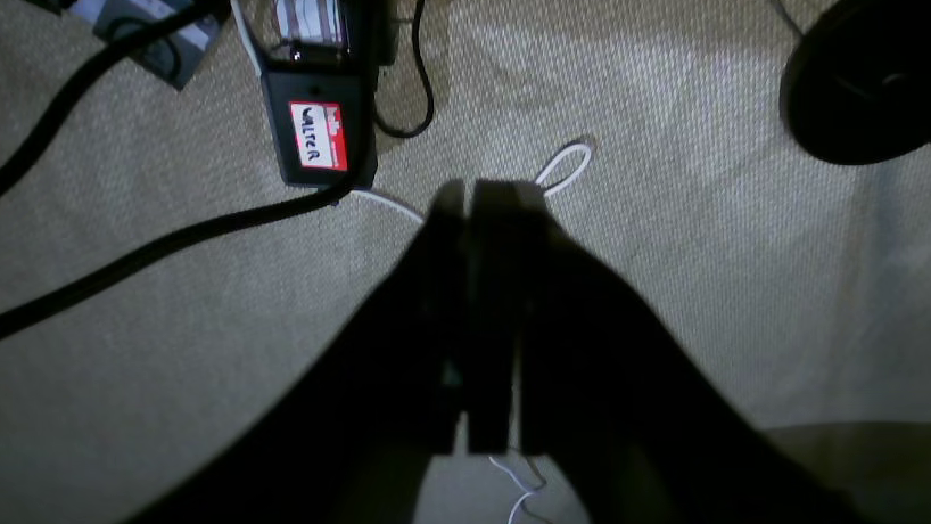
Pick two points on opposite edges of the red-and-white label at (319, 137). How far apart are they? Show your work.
Actual size ≈ 5.7 cm
Opposite edges: (313, 102), (325, 169)
Size in the image = √((325 − 313)² + (169 − 102)²) = 68 px
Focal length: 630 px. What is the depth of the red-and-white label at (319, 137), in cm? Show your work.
Distance from the camera = focal length × actual size ÷ size in the image = 630 × 5.7 ÷ 68 = 52.8 cm
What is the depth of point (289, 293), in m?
0.680
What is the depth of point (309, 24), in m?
0.459
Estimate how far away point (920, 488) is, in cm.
100.4
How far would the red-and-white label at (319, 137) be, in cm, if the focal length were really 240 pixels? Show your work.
Distance from the camera = focal length × actual size ÷ size in the image = 240 × 5.7 ÷ 68 = 20.1 cm
